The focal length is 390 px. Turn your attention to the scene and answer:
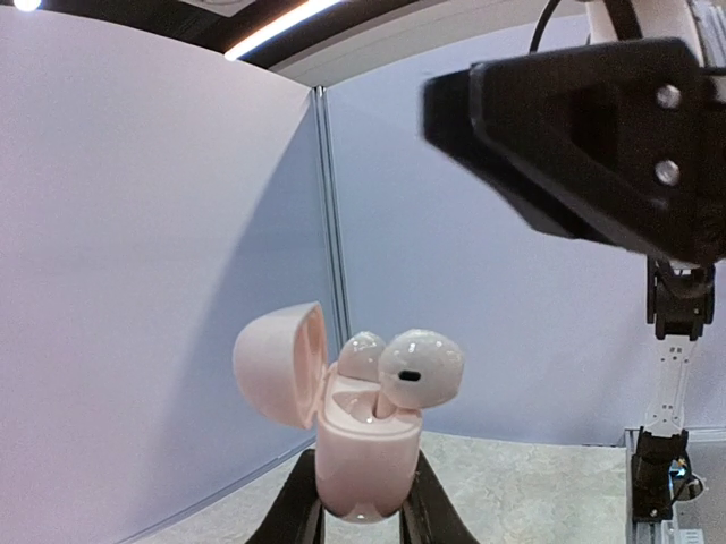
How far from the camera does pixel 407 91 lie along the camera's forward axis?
0.893m

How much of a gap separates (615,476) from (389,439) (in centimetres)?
74.3

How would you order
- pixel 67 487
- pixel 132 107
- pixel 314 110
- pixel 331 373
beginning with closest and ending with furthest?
1. pixel 331 373
2. pixel 67 487
3. pixel 132 107
4. pixel 314 110

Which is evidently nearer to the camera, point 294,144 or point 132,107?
point 132,107

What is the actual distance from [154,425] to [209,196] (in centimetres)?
45.7

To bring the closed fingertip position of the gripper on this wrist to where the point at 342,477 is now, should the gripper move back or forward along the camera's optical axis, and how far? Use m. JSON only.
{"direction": "back", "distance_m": 0.026}

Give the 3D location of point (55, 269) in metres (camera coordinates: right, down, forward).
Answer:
(-0.473, 0.004, 0.472)

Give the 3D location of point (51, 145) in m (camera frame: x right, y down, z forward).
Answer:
(-0.492, -0.193, 0.461)

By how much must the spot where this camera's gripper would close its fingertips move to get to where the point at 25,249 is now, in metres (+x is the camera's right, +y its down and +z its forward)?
(-0.504, -0.077, 0.338)

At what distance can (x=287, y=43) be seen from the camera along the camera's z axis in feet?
8.863

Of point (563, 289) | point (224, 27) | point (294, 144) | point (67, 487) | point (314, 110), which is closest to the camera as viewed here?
point (67, 487)

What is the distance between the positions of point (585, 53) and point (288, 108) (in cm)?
97.8

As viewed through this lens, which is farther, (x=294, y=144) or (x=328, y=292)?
(x=328, y=292)

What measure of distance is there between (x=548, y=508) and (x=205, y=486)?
0.645m

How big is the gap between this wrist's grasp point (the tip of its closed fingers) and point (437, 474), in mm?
707

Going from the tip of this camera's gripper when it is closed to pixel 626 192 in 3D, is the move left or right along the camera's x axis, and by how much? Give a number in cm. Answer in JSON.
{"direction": "right", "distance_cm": 5.9}

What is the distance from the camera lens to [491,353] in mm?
833

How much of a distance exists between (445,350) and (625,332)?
0.793 meters

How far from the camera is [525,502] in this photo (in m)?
0.538

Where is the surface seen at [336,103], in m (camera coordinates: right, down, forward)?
(-0.066, -0.458, 1.022)

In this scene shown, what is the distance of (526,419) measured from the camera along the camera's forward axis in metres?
0.787

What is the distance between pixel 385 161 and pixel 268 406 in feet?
3.033

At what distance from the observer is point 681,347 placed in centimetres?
37.4

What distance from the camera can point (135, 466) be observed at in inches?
21.32

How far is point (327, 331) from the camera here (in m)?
1.028

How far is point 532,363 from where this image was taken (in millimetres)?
777

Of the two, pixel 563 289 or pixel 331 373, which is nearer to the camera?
pixel 331 373
